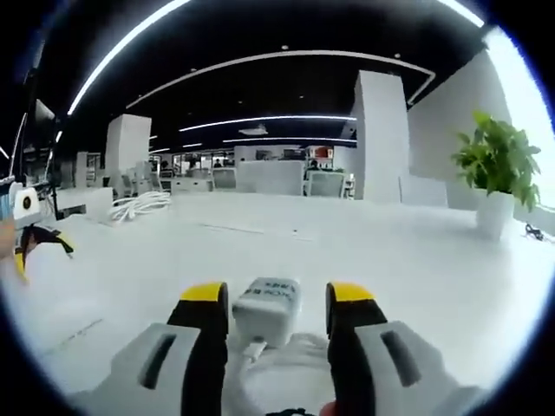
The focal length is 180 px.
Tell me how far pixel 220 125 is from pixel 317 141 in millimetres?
2762

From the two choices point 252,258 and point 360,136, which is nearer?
point 252,258

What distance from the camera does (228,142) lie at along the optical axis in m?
4.767

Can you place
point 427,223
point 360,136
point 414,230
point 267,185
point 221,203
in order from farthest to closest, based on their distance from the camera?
point 360,136
point 267,185
point 221,203
point 427,223
point 414,230

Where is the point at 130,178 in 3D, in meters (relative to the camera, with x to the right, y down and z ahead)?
(-3.310, -0.641, 3.136)

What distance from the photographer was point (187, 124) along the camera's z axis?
4.455 m

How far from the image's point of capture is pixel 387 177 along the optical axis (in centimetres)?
212.2

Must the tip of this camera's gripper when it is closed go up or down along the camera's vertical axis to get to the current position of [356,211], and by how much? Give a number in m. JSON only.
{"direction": "up", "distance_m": 0.037}

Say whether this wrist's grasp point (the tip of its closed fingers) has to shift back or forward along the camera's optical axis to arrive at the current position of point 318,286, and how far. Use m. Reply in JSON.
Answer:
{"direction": "forward", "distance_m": 0.051}

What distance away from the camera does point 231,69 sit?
247.6cm

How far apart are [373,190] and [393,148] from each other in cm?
65.5

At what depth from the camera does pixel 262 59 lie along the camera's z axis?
2.205 meters

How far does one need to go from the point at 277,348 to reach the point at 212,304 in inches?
2.47

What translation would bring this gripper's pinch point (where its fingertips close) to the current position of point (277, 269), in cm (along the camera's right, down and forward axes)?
(-1.1, 2.2, 8.8)

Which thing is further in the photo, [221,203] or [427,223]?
[221,203]

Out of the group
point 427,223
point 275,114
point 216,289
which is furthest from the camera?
point 275,114

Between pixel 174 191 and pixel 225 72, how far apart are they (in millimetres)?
2307

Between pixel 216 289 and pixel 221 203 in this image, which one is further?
pixel 221 203

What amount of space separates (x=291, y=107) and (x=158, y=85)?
10.170ft

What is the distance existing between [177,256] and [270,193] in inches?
39.53

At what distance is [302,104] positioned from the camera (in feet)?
12.143

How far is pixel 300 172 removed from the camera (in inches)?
45.02

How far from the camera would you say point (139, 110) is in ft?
10.895

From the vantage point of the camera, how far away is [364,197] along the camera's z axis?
7.450 feet

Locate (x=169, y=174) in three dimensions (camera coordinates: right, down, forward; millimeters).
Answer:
(-2530, -750, 3753)

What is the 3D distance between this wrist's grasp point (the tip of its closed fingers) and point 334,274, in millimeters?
98

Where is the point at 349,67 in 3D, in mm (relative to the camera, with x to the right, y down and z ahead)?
(1124, -2166, 2064)
